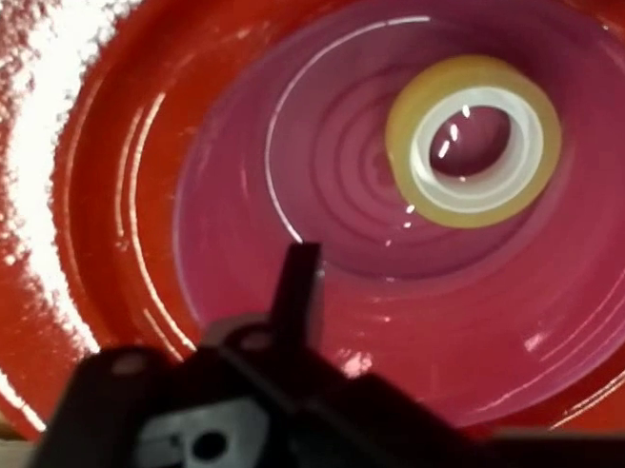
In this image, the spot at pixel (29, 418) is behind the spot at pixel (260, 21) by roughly 4.7cm.
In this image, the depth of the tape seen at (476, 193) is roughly 18.7cm.
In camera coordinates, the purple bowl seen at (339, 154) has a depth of 19.7cm.
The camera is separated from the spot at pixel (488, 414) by 24.2cm.
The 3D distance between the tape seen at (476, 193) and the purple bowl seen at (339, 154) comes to 4.0cm.
